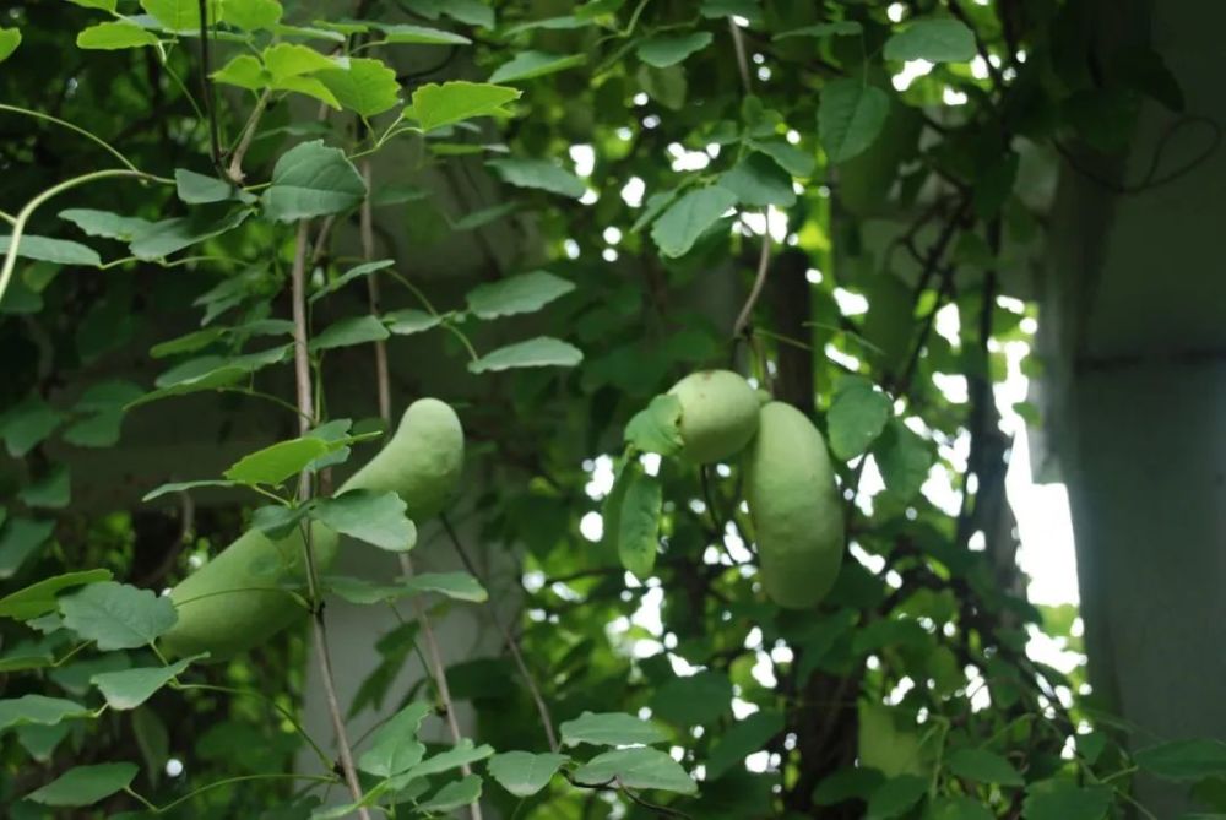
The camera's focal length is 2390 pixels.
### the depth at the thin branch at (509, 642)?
Its depth is about 41.7 inches.

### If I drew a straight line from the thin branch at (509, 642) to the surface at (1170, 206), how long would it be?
Roughly 15.5 inches in a straight line.

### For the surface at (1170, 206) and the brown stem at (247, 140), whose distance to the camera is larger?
Probably the surface at (1170, 206).

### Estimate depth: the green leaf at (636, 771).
31.3 inches.

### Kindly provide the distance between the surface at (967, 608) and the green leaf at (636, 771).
Estimated: 18.9 inches.

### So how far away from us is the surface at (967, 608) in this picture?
Estimated at 48.9 inches.

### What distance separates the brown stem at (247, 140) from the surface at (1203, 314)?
Just about 23.6 inches.

